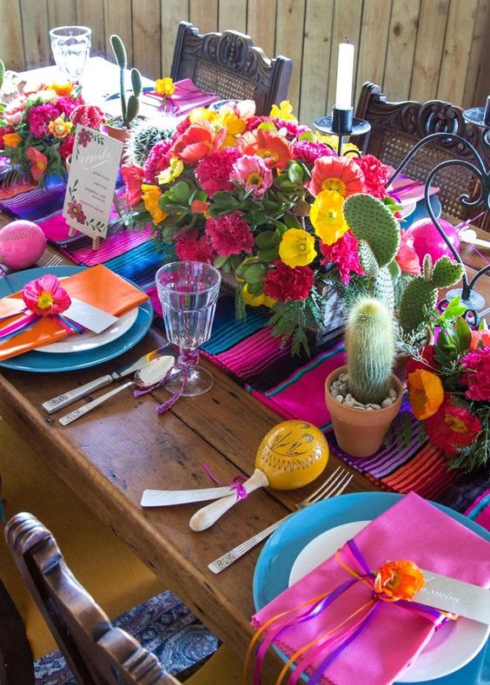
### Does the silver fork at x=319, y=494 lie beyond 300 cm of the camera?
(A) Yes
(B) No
B

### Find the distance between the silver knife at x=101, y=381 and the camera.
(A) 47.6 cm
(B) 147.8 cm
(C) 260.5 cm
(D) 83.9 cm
B

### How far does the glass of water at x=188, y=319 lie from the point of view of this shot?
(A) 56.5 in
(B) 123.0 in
A

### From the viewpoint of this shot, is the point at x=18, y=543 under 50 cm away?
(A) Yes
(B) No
B

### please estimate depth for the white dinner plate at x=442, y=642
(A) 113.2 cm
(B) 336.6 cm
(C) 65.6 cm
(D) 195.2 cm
A

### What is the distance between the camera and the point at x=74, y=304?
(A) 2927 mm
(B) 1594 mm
B

